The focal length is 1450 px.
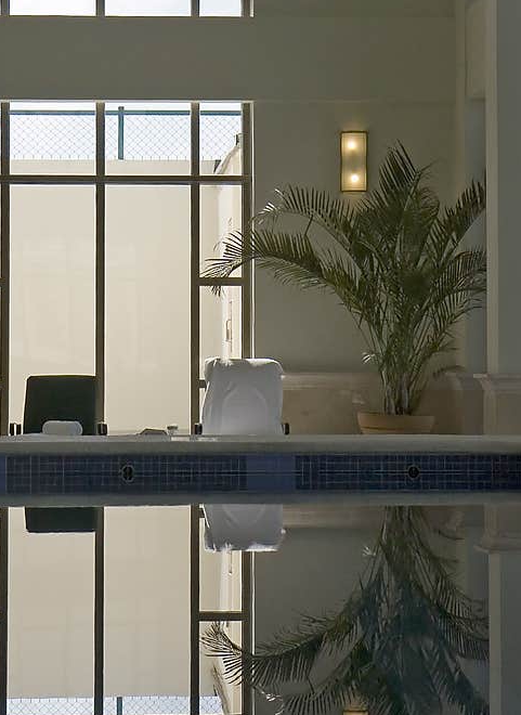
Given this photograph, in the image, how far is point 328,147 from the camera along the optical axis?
12222mm

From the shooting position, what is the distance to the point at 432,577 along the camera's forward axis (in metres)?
4.54

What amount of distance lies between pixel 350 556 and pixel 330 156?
24.9 feet

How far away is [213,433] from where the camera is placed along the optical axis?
8.49 m

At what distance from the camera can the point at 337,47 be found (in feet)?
40.0

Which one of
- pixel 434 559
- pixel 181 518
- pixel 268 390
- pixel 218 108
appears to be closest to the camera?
pixel 434 559

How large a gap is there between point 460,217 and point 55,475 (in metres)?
4.76

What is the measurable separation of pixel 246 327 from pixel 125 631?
8.53 meters

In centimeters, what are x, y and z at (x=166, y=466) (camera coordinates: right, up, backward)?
(-47, -54, -732)

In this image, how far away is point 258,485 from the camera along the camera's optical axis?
735cm

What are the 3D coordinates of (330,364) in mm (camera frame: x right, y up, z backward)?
(592, -59, -12211)

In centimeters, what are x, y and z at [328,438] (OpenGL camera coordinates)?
(35, -42, -755)

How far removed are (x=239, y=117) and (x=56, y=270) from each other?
2.05m

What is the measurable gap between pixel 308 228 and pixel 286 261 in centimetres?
73

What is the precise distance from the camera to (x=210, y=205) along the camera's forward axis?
12.5m

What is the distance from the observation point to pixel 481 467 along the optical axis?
7.43 metres

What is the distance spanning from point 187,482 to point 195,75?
18.8ft

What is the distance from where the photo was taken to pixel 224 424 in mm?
8713

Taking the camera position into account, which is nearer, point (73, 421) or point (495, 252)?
point (73, 421)

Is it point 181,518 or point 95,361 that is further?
point 95,361

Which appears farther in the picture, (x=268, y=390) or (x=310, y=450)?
(x=268, y=390)

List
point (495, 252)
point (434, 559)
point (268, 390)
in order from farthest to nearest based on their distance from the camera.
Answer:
point (495, 252) > point (268, 390) > point (434, 559)

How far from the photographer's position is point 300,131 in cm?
1222
